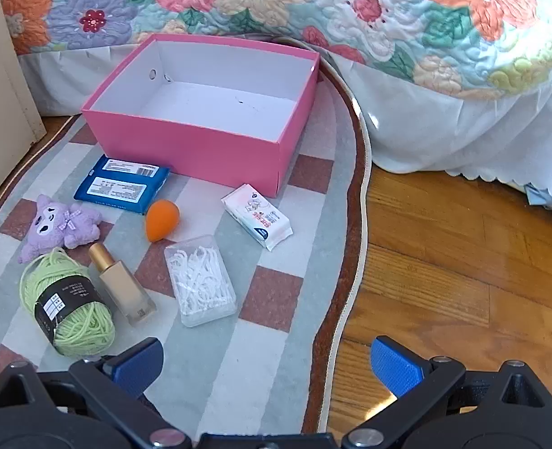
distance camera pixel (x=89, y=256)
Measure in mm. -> 368
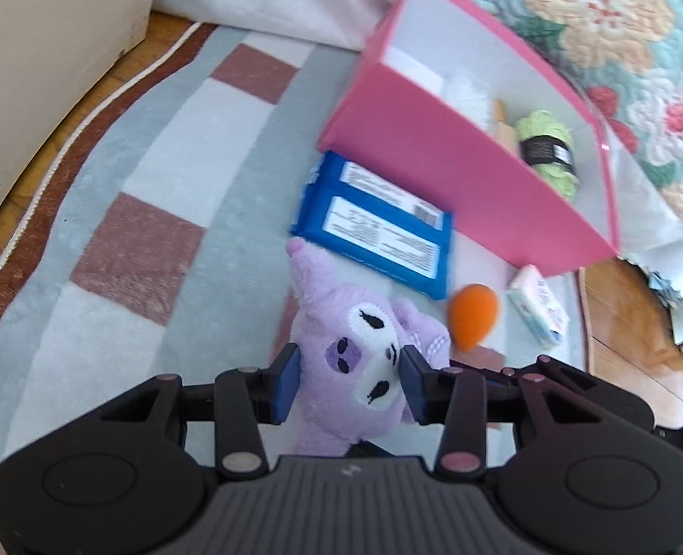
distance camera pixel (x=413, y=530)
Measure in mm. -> 46
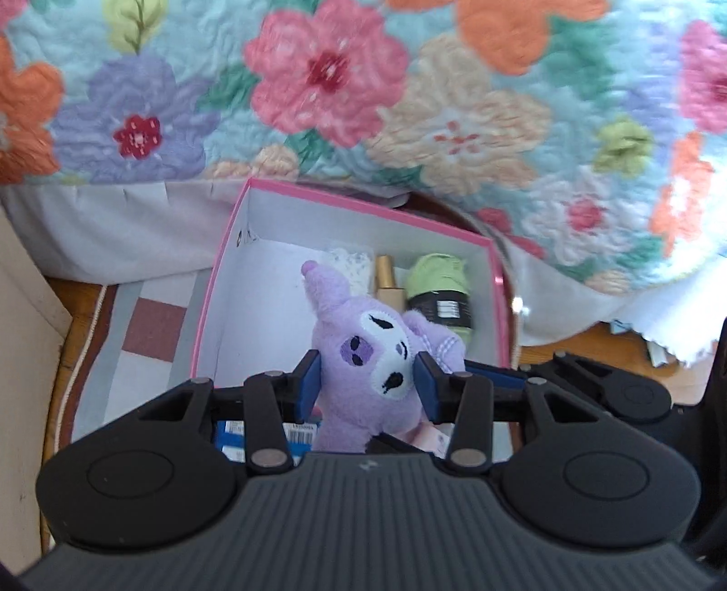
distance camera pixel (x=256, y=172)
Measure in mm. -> 336
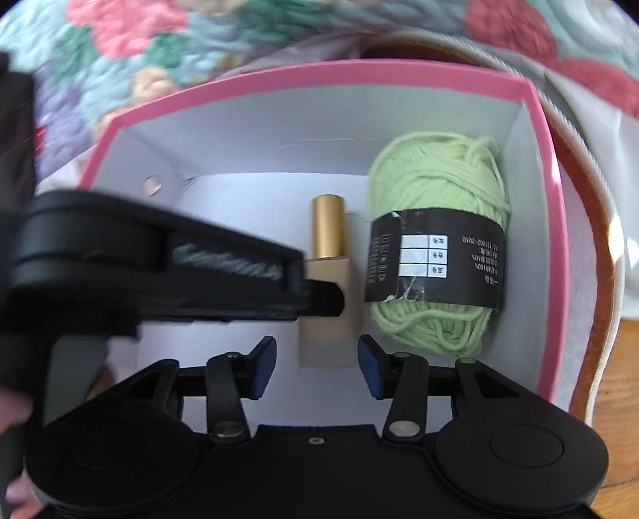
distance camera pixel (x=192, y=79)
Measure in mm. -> 173
